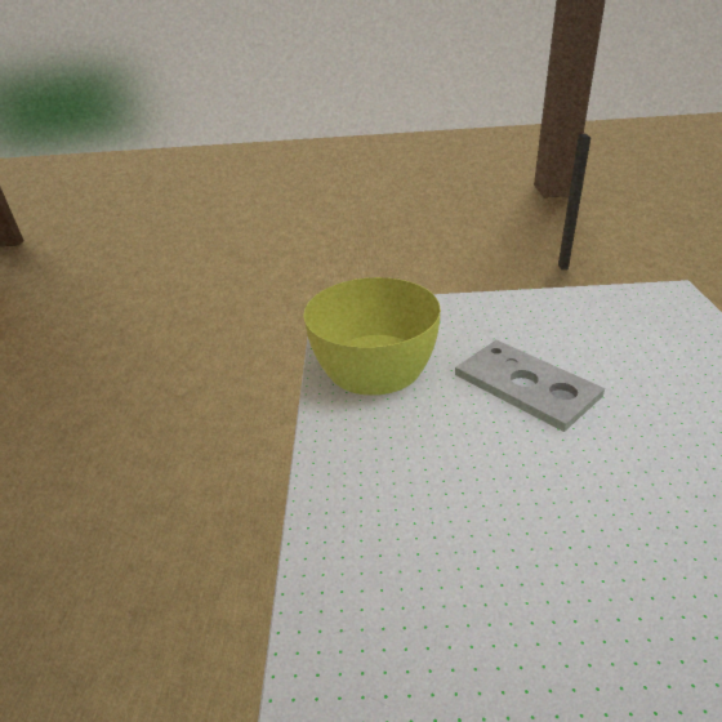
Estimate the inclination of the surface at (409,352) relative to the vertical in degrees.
~5°
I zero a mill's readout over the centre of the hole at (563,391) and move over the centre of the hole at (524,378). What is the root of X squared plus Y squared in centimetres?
~6 centimetres
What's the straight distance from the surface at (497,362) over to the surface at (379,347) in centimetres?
~20 centimetres
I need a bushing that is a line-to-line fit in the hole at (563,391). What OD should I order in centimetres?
~4 centimetres
